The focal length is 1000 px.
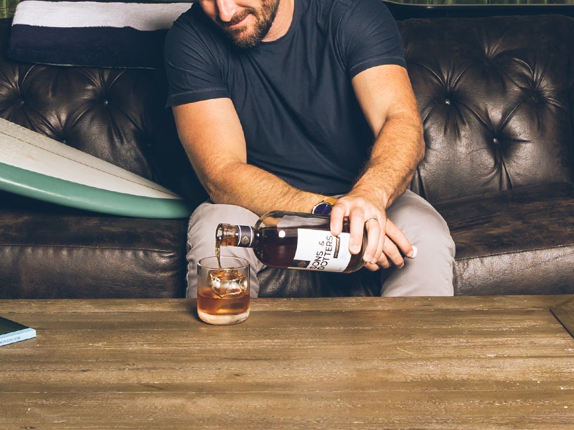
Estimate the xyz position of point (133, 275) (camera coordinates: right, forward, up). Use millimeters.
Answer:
(-308, 2013, -122)

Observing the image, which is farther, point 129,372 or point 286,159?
point 286,159

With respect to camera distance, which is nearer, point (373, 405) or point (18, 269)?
point (373, 405)

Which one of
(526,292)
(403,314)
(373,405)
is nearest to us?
(373,405)

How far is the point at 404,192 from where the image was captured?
2.04 metres

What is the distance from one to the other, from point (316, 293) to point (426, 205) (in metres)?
0.28

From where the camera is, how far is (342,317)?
4.65 feet

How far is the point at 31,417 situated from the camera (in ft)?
3.56

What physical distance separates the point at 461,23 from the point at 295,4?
0.69m

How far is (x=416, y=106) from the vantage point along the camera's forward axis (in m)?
2.13

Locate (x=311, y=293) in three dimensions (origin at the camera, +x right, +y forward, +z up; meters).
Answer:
(0.05, 1.98, -0.15)

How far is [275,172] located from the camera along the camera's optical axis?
6.98ft

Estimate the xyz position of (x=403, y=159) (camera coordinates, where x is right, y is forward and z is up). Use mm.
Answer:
(222, 1912, 106)

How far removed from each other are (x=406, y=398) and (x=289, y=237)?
39 centimetres

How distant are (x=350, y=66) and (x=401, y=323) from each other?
2.67 feet

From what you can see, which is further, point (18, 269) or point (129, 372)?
point (18, 269)

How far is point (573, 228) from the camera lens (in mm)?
2016

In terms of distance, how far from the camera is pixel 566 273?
1970 millimetres

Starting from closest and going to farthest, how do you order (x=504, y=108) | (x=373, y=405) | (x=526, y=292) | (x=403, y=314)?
(x=373, y=405) → (x=403, y=314) → (x=526, y=292) → (x=504, y=108)

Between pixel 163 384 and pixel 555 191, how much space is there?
1.44 meters

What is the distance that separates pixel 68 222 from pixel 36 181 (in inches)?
4.3

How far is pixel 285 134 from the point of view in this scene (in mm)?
2118

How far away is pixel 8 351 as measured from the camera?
1.29 metres
